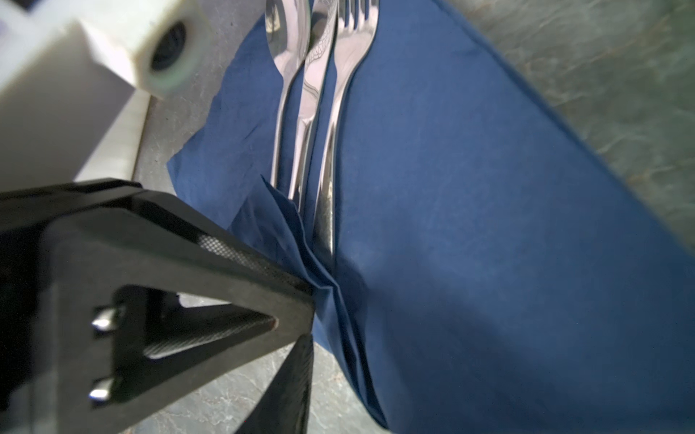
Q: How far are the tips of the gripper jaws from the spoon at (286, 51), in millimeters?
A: around 142 mm
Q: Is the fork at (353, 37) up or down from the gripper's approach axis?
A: up
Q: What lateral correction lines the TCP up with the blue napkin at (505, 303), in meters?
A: 0.051 m right
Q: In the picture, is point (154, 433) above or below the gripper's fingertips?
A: below
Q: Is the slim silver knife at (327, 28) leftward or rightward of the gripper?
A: left
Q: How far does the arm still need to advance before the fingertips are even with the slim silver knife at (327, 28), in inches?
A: around 3.4 in
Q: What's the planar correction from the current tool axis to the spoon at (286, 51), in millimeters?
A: 34 mm left and 99 mm up
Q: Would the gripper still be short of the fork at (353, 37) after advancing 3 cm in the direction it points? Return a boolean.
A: true
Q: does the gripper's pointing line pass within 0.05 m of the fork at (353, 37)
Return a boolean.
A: false
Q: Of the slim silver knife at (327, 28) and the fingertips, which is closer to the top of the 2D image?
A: the slim silver knife at (327, 28)
